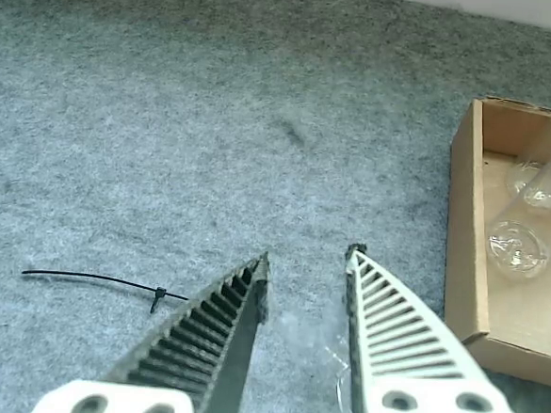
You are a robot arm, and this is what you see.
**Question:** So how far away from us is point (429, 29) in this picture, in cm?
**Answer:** 36.1 cm

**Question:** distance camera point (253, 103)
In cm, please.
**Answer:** 30.5 cm

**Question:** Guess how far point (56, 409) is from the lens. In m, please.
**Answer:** 0.073 m

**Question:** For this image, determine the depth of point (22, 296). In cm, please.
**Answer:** 22.3 cm

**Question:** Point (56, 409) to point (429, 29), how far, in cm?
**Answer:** 38.2 cm

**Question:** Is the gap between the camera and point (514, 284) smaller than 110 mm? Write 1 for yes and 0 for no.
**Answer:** 0

